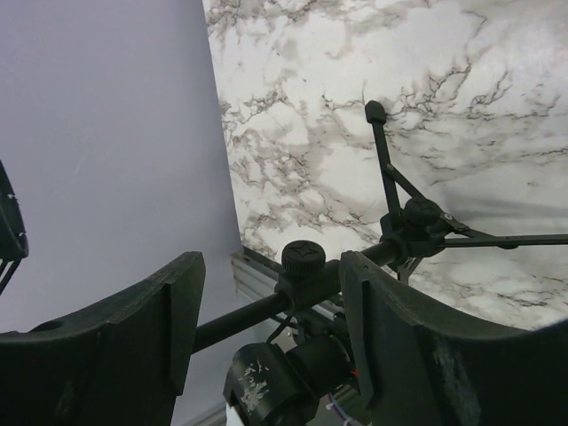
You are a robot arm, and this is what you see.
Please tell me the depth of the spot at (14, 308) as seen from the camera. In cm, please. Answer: About 47.3 cm
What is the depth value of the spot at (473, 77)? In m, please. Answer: About 0.225 m
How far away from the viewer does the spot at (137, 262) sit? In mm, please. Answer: About 556 mm
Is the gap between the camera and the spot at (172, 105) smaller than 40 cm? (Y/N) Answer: N
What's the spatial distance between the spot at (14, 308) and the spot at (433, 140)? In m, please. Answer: About 0.560 m
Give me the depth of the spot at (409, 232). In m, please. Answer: About 0.219 m
